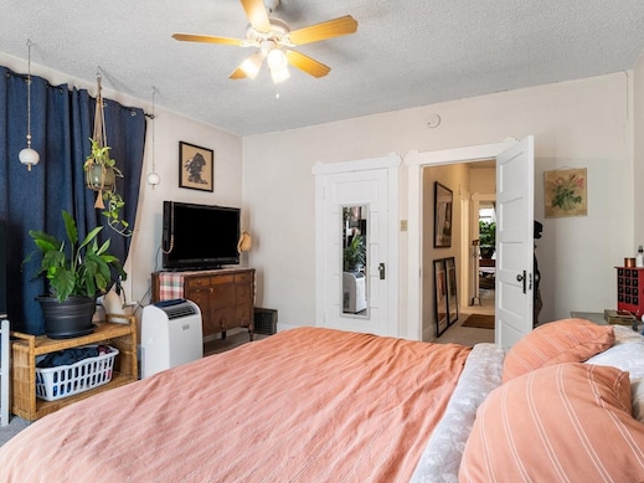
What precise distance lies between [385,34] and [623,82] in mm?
2150

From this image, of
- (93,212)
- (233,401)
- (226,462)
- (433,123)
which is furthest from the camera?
(433,123)

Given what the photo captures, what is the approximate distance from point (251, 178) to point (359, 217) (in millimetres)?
1628

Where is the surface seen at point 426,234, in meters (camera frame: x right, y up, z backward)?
(1.21, 0.09, -4.54)

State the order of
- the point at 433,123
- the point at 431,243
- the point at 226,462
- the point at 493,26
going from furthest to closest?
the point at 431,243 → the point at 433,123 → the point at 493,26 → the point at 226,462

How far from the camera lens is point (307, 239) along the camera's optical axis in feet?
15.6

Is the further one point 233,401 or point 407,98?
point 407,98

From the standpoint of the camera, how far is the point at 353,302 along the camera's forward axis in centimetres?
450

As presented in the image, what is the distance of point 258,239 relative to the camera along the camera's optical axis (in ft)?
16.7

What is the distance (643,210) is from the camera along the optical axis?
9.66ft

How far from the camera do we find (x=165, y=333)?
3159mm

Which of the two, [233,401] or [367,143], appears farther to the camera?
[367,143]

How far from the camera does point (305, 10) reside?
7.57 feet

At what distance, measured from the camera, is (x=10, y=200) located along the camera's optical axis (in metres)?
2.76

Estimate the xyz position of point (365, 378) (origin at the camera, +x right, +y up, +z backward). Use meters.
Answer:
(0.18, -0.58, -1.66)

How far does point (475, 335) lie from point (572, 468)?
4680mm

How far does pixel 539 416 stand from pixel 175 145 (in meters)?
4.21

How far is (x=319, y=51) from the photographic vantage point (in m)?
2.82

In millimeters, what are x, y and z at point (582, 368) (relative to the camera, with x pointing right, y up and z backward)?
(662, -322, -1009)

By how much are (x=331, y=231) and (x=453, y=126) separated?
174 centimetres

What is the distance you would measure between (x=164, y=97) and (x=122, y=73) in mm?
570

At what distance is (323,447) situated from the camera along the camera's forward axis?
111 centimetres

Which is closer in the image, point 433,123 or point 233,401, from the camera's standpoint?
point 233,401
